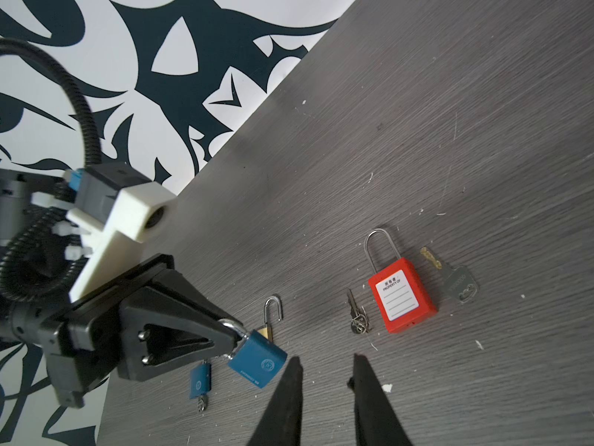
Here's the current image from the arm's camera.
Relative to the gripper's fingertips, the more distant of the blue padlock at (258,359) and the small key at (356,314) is the small key.
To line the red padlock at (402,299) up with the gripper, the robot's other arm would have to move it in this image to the left.
